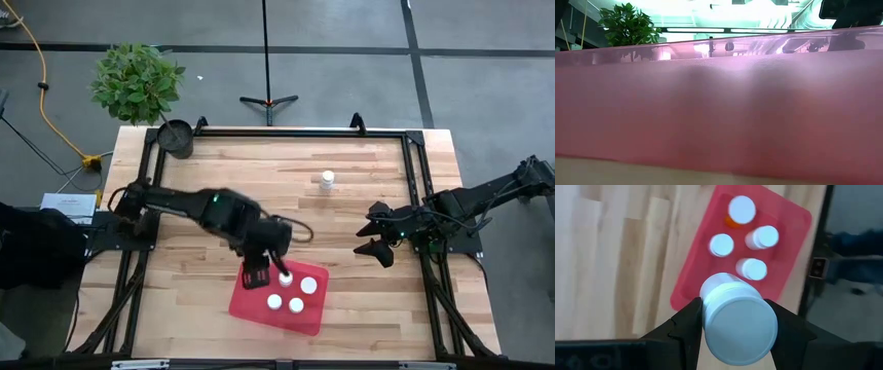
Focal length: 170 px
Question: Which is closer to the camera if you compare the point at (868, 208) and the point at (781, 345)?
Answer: Measured from the camera, the closer of the point at (868, 208) and the point at (781, 345) is the point at (781, 345).

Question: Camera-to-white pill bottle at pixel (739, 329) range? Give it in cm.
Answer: The camera's distance to the white pill bottle at pixel (739, 329) comes out to 7.8 cm.

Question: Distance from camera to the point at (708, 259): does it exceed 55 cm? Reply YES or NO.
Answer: NO

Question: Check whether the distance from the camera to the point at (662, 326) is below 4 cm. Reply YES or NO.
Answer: NO

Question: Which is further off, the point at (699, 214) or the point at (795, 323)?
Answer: Between the point at (699, 214) and the point at (795, 323), the more distant from the lens is the point at (699, 214).

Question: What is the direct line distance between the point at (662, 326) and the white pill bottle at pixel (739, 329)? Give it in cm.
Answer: Going straight from the point at (662, 326) to the white pill bottle at pixel (739, 329) covers 3.5 cm.

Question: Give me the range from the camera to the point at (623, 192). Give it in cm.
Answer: The point at (623, 192) appears at a camera distance of 31.0 cm.

